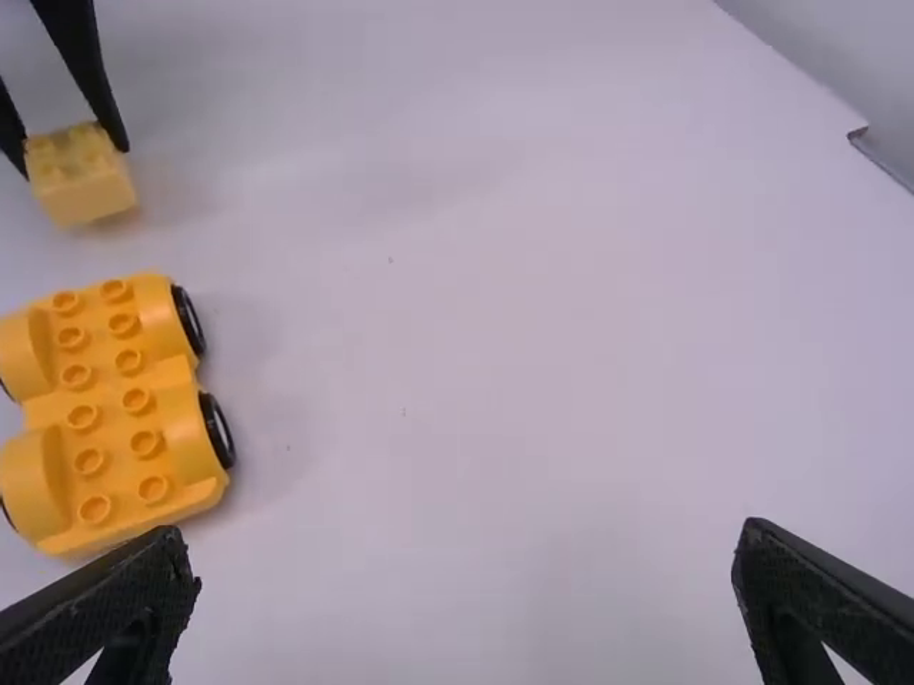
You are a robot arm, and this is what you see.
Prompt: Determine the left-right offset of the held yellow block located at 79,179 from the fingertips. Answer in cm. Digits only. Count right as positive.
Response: -15.3

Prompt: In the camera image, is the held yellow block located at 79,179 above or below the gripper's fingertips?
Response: above

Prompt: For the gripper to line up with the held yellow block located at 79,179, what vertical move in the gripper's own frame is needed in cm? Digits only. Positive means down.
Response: -3.7

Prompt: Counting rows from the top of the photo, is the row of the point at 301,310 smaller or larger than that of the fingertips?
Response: smaller

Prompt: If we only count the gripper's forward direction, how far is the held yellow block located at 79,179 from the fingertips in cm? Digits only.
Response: 15.7

